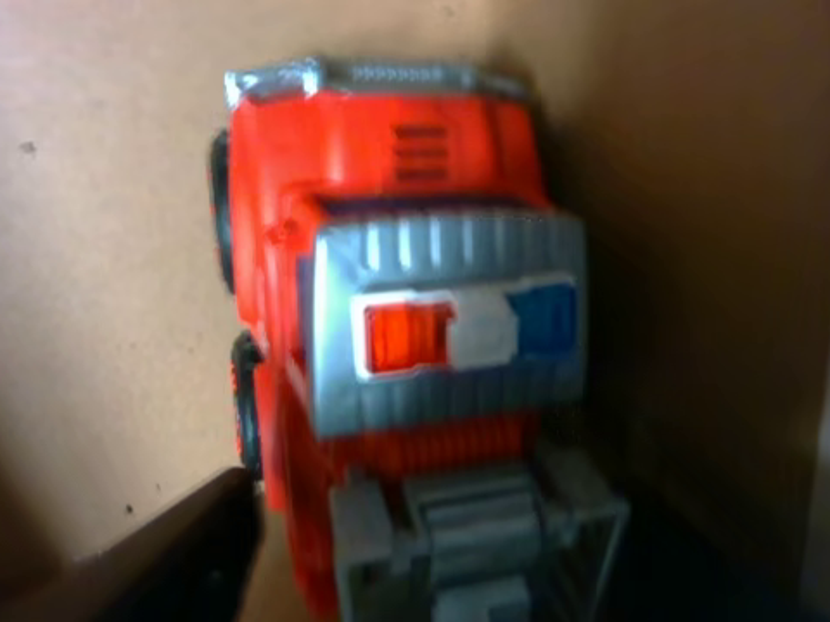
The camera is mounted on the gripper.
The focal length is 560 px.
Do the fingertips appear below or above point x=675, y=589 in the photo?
Above.
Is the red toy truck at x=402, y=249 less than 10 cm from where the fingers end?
Yep.
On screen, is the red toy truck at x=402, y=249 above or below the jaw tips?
Above.
